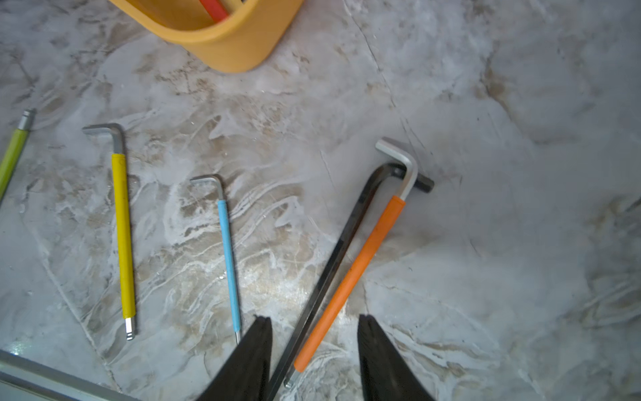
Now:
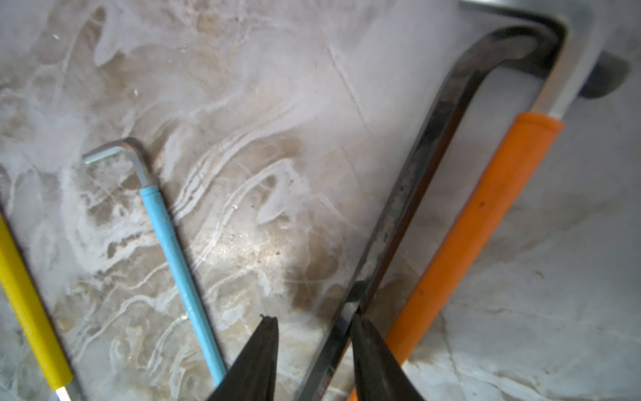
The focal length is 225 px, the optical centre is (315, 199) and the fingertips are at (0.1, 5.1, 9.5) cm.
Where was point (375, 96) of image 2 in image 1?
[339, 175]
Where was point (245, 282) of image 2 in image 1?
[262, 258]
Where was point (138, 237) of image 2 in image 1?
[206, 226]
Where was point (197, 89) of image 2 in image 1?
[257, 158]
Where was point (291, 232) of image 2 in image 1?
[291, 233]
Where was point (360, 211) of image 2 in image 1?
[327, 227]
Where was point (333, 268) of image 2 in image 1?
[310, 255]
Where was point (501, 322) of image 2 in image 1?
[393, 294]
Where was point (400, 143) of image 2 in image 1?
[349, 196]
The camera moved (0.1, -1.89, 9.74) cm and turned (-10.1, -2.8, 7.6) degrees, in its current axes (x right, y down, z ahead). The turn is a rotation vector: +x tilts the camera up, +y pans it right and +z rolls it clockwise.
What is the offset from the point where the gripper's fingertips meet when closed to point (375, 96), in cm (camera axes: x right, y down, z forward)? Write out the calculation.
Match in image 1: (339, 175)
Lens distortion: small, but non-square pixels can throw off triangulation
Depth ≈ 8.6 cm
Right of the camera ≈ 2.3 cm
Down from the camera ≈ -3.7 cm
From the fingertips = (right, down, depth) − fingertips = (2.3, -3.7, 8.6) − (0.1, 5.1, 9.5) = (2.2, -8.8, -0.9) cm
Would closing now pinch that exact spot? no
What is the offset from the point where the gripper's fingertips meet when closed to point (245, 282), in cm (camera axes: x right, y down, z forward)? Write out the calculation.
Match in image 1: (262, 258)
Lens distortion: small
With the camera's turn undone = (262, 258) rotated by (10.1, 2.8, -7.6) degrees = (280, 222)
Shift in y = 222 − 282 = -60 px
Pixels from centre = 222 − 199 = 23 px
Depth = (focal length × move down − pixels from centre × move ahead) ÷ shift = (225 × (-1.89) − 23 × 9.74) ÷ (-60) = (-425.25 − 224.02) ÷ (-60) = -649.27 ÷ (-60) = 10.8 cm
Right of the camera ≈ -3.4 cm
Down from the camera ≈ 3.7 cm
From the fingertips = (right, down, depth) − fingertips = (-3.4, 3.7, 10.8) − (0.1, 5.1, 9.5) = (-3.5, -1.4, 1.3) cm
Would closing now pinch that exact spot? no
